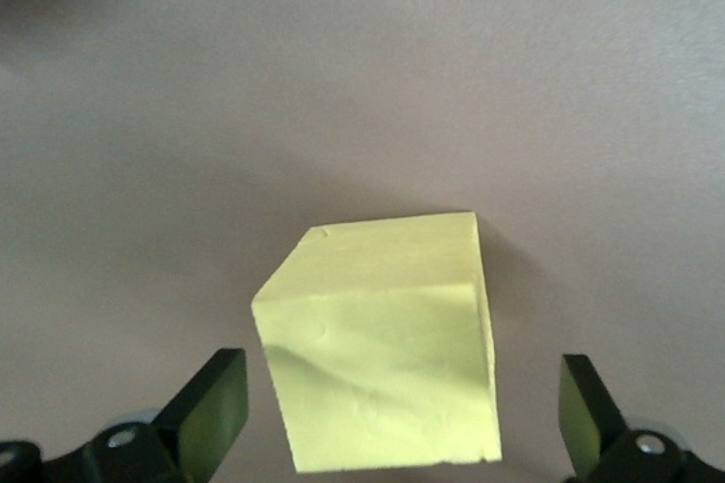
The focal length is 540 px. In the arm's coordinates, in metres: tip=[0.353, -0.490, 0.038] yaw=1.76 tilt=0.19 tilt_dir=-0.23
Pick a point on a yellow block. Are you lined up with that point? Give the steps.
Yellow block: pixel (373, 324)
Spot straight below the gripper: (404, 380)
Error right in the image ~ -0.005 m
Error up in the image ~ 0.027 m
Image right, in the arm's axes = (cos(yaw), sin(yaw)) = (cos(1.76), sin(1.76)) = (-0.188, 0.982)
Image up, in the arm's axes = (-sin(yaw), cos(yaw)) = (-0.982, -0.188)
Move = error right * image right + error up * image up = -0.005 * (-0.188, 0.982) + 0.027 * (-0.982, -0.188) = (-0.026, -0.010) m
Target = tip + move = (0.353, -0.490) + (-0.026, -0.010) = (0.327, -0.500) m
Length of the move = sqrt((-0.026)**2 + (-0.010)**2) = 0.028 m
Lined up (within 0.02 m)? 0.028 >= 0.02, so no
